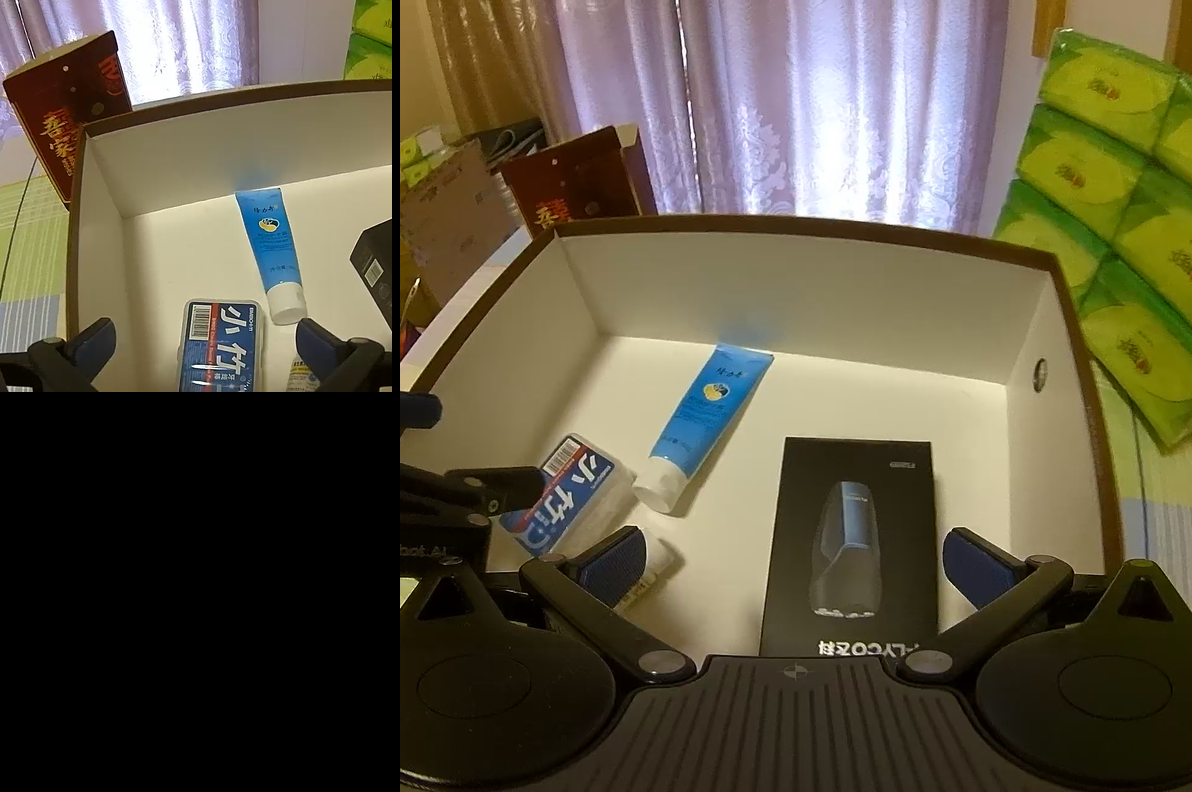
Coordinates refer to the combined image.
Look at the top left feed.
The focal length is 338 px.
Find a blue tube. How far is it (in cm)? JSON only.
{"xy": [269, 241], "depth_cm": 28.8}
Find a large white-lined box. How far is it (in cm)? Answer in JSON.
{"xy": [254, 155], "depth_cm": 29.6}
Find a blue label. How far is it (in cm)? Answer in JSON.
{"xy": [218, 357], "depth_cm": 21.7}
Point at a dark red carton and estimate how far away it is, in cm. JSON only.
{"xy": [64, 118], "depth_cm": 25.7}
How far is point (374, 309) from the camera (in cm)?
25.5
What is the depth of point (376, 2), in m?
0.328
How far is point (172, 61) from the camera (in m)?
1.169
